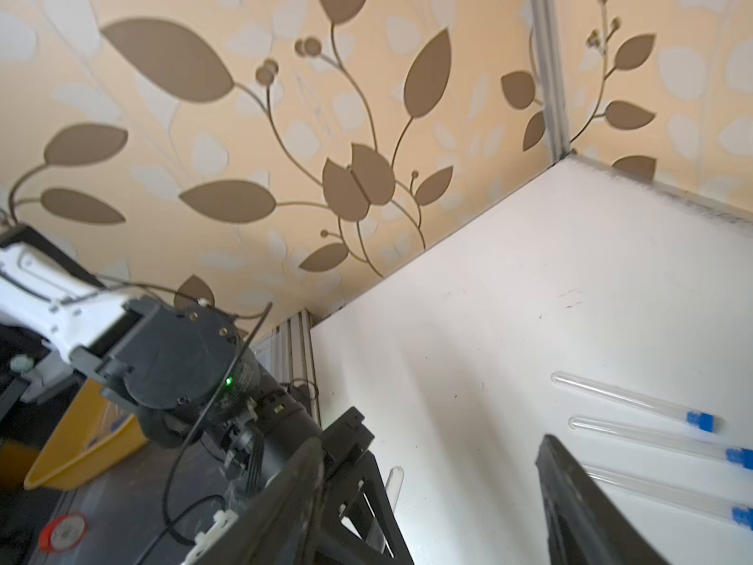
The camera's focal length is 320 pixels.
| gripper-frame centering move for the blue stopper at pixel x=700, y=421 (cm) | right: 28.1, down: 18.0 |
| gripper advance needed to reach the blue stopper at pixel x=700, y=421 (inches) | 6.6 |
